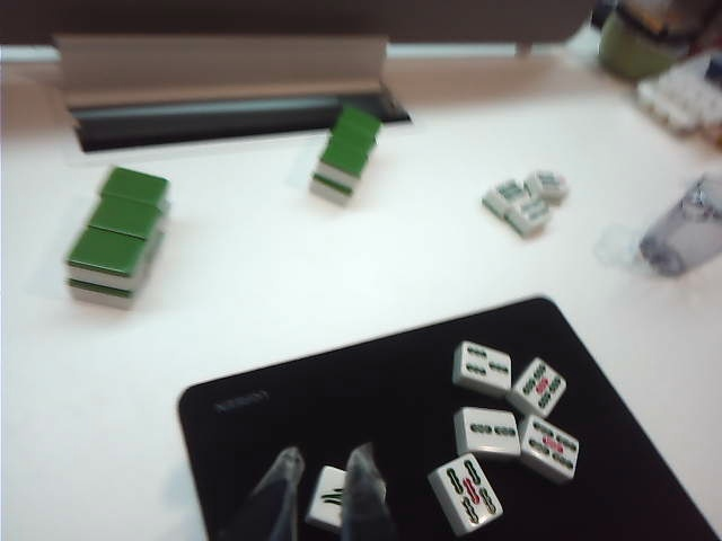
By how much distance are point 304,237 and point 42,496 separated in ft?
0.92

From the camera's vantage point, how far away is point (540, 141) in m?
0.73

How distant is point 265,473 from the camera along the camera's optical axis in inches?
13.52

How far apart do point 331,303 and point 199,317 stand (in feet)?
0.36

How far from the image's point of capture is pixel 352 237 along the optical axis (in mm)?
507

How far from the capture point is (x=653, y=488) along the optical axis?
422 mm

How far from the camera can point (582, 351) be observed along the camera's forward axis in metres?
0.50

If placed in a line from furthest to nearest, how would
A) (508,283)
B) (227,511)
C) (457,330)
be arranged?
(508,283) > (457,330) > (227,511)

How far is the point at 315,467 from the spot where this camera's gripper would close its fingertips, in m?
0.28

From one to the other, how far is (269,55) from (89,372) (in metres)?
0.41

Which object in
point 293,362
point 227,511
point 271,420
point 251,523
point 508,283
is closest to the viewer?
point 251,523

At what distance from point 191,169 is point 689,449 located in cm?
53.1

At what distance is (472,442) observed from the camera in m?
0.38

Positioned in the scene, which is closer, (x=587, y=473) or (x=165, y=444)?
(x=165, y=444)

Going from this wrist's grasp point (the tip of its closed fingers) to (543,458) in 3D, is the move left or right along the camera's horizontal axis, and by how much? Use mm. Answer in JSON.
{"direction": "right", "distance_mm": 138}

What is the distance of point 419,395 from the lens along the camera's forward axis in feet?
1.35

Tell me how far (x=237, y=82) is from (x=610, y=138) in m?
0.56

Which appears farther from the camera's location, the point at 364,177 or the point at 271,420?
the point at 364,177

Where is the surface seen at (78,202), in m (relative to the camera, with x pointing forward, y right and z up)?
(0.439, -0.249, 0.059)

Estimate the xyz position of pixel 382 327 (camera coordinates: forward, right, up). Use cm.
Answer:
(44.8, 1.1, -4.9)

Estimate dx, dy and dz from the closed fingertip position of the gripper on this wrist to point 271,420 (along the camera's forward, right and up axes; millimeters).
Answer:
(271, -62, -69)

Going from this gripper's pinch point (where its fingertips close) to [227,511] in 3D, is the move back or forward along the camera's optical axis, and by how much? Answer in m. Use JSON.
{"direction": "forward", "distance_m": 0.229}

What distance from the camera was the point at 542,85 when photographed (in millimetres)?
841

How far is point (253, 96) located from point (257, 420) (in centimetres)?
40.0

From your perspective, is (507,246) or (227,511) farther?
(507,246)

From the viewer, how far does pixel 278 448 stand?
1.167 feet

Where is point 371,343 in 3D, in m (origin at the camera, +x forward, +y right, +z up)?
(0.431, 0.001, -0.060)
